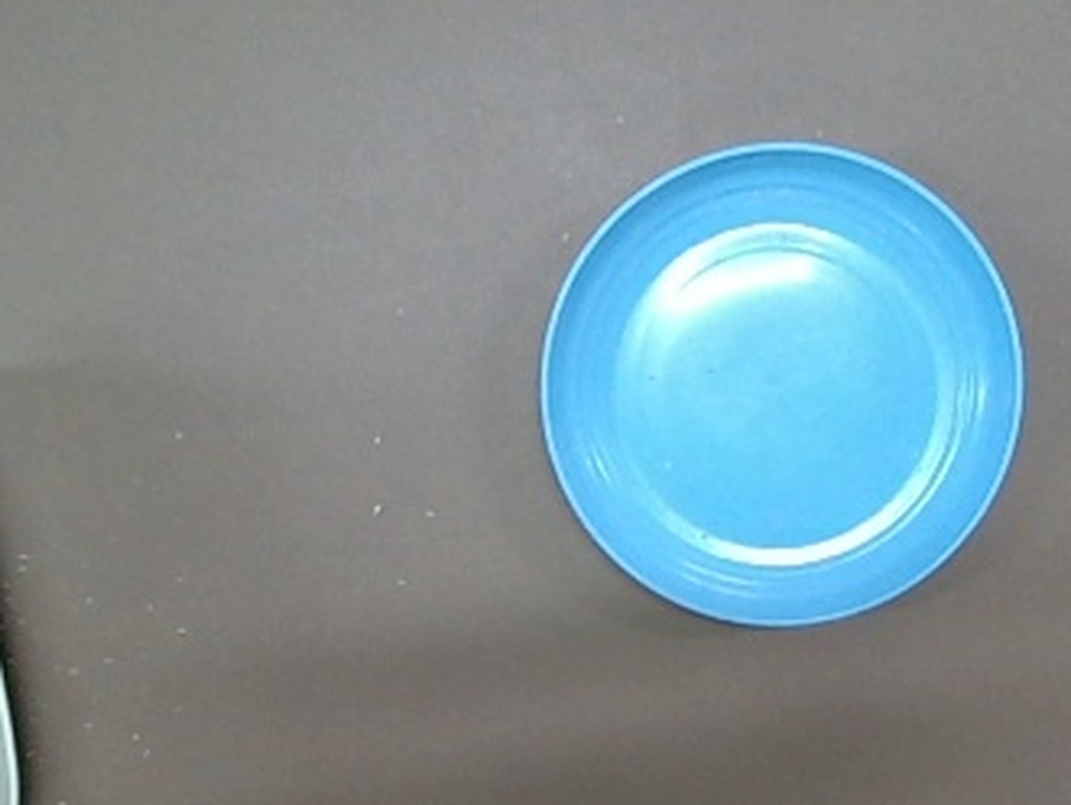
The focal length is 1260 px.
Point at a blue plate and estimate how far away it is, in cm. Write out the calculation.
Location: (787, 378)
Endpoints: (543, 384), (1023, 384)
Size in the image = 1023 - 543 = 480 px
Real size ≈ 19.9 cm
Depth = focal length · real size / size in the image = 1260 · 19.9 / 480 = 52.2 cm
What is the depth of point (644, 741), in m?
0.56
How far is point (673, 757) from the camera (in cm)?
56.1
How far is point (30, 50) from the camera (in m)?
0.52
